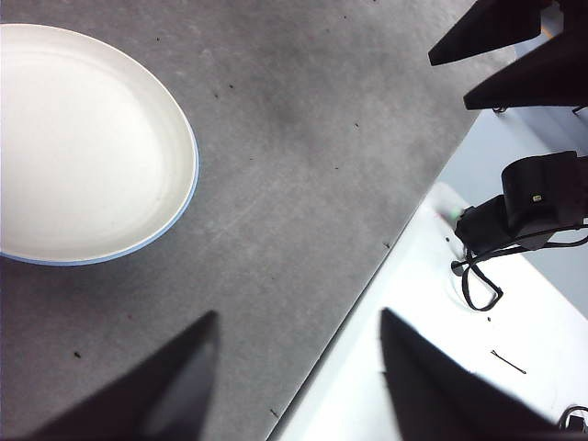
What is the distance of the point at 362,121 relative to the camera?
53.6 cm

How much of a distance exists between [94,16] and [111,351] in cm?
31.5

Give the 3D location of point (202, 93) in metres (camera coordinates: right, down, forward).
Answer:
(-0.101, -0.132, 0.431)

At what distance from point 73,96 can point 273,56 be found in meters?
0.254

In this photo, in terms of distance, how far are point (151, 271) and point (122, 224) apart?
0.063 metres

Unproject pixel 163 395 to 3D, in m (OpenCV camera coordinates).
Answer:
(-0.027, 0.034, 0.082)

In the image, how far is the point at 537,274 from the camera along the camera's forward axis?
1.900ft

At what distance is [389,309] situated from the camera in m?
0.442

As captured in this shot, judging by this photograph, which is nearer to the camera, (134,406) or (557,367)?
(134,406)

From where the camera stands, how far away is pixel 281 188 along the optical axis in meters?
0.437

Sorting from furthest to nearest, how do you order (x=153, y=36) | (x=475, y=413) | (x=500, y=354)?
(x=500, y=354) > (x=153, y=36) > (x=475, y=413)

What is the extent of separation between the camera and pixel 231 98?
44.6cm

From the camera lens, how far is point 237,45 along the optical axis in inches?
18.85

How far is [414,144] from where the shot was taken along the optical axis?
0.568m

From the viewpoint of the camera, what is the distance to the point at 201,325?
0.110m

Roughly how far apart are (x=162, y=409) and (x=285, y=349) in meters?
0.302

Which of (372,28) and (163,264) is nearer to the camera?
(163,264)
